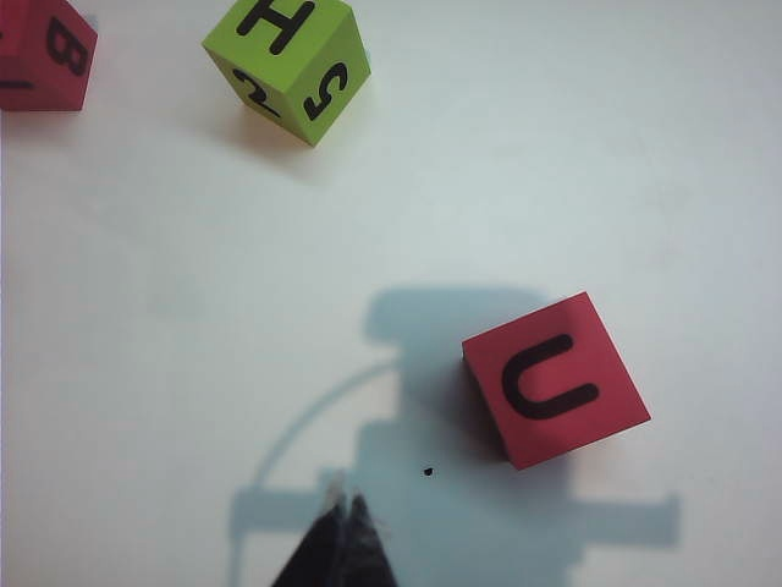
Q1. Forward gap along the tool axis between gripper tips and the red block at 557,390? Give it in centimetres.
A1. About 9.0 cm.

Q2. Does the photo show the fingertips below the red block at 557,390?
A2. Yes.

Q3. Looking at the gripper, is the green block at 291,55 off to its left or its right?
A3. Left.

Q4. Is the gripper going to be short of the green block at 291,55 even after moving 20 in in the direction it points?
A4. No.

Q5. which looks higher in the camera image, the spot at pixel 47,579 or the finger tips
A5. The finger tips.

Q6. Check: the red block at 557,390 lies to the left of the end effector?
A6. No.

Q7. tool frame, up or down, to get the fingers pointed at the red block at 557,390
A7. Down.

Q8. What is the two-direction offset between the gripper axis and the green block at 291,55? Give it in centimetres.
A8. Left by 4.2 cm, then up by 4.2 cm.

